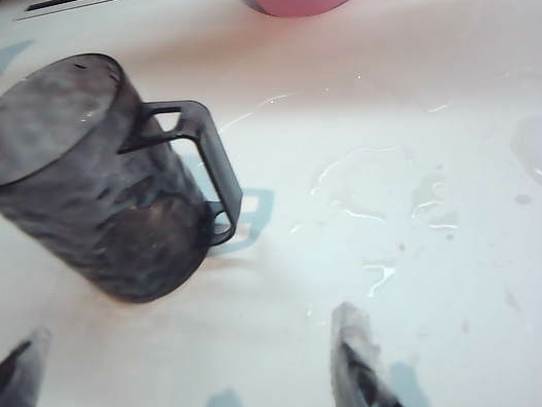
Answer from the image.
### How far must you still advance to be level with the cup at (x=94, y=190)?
8.2 cm

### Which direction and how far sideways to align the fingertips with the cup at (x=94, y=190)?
4.3 cm to the left

